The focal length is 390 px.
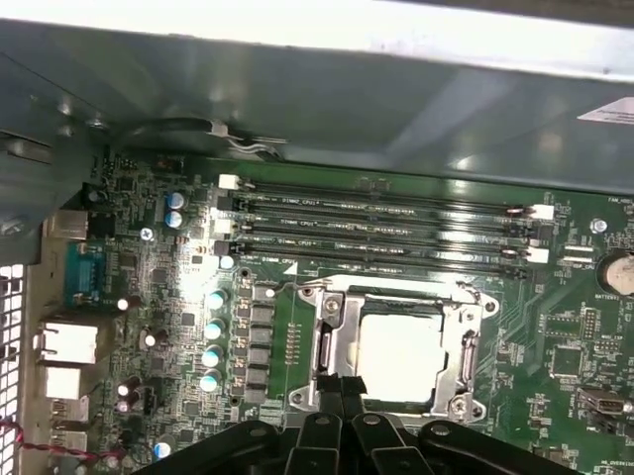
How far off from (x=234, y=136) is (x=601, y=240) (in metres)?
0.194

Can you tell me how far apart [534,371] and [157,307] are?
0.661 ft

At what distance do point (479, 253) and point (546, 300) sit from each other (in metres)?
0.045

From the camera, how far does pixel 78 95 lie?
0.389 feet

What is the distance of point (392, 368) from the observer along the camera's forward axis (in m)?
0.196

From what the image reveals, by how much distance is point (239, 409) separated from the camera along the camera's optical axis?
0.204m

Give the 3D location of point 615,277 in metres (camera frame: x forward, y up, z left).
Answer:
(0.199, -0.018, -0.154)

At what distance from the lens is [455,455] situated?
0.102 m

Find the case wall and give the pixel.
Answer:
(317, 88)

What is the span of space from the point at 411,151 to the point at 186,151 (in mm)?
110

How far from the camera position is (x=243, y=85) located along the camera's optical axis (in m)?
0.105

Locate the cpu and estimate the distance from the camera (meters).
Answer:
(402, 355), 0.196 meters

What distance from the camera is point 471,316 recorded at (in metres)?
0.199

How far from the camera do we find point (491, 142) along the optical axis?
131 millimetres

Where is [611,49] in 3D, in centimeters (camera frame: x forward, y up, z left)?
(4.9, 2.4, -3.7)

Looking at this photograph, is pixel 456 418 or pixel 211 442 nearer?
pixel 211 442

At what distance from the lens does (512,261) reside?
198mm

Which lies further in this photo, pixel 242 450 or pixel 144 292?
pixel 144 292
